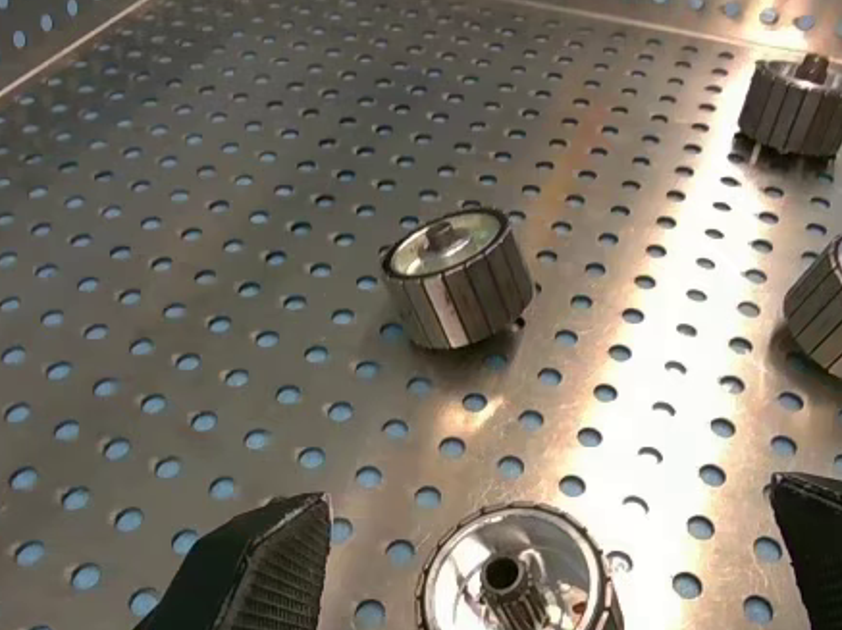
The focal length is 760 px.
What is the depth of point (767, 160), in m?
0.265
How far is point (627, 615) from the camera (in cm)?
16.0
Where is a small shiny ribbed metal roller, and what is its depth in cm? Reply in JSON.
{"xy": [461, 284], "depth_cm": 18.3}
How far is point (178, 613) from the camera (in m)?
0.072
